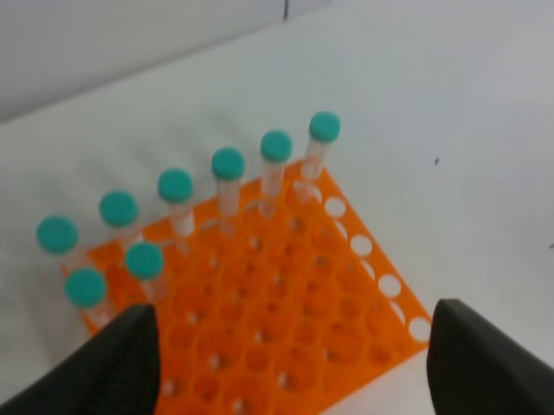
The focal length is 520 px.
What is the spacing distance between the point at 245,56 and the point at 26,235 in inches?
10.43

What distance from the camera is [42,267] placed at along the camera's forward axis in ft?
1.323

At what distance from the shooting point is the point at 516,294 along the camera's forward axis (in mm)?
414

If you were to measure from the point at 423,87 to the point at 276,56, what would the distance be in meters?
0.149

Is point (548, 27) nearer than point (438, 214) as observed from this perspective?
No

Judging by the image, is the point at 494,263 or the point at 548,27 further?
the point at 548,27

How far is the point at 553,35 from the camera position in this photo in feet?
1.802

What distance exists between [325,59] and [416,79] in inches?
3.64

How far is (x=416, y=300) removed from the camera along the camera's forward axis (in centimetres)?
40.2

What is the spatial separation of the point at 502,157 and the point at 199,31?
30.9 centimetres

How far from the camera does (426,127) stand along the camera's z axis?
0.489 meters

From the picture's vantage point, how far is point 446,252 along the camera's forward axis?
428mm

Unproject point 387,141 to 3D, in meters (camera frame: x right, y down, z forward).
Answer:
(0.101, -0.057, 0.480)

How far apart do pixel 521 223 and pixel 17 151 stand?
1.422ft

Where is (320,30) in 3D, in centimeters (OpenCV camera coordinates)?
(4.6, -18.2, 55.2)

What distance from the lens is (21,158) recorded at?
0.457m

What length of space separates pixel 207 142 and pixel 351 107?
0.141m

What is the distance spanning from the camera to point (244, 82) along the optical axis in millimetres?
517

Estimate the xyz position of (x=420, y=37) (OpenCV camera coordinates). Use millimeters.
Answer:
(149, -173, 550)

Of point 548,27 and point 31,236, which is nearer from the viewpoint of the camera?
point 31,236

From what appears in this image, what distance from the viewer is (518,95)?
0.510 m
